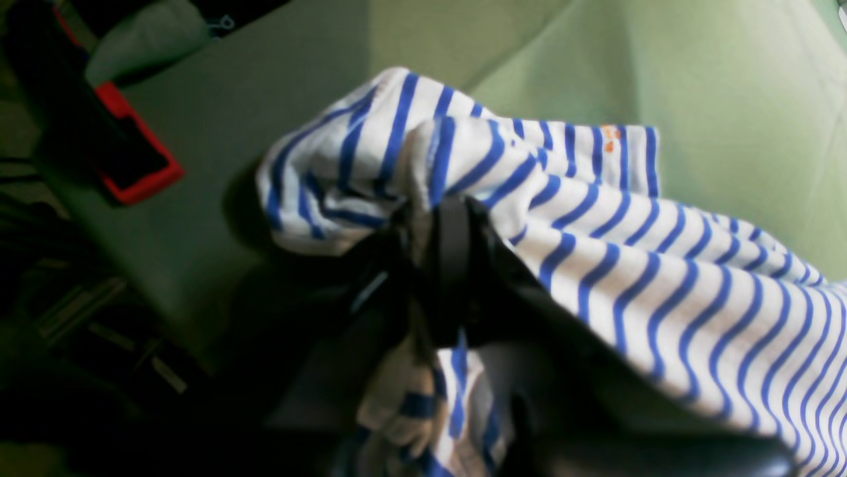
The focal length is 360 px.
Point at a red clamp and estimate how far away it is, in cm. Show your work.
Pixel: (135, 155)
Endpoints: (47, 130), (108, 82)
Size in the image = sqrt((108 - 47)^2 + (130 - 82)^2) = 78 px
True size: about 3.4 cm
Depth = focal length * true size / size in the image = 360 * 3.4 / 78 = 15.7 cm
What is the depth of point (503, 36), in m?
0.235
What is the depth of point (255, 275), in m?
0.167
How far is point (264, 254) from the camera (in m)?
0.170
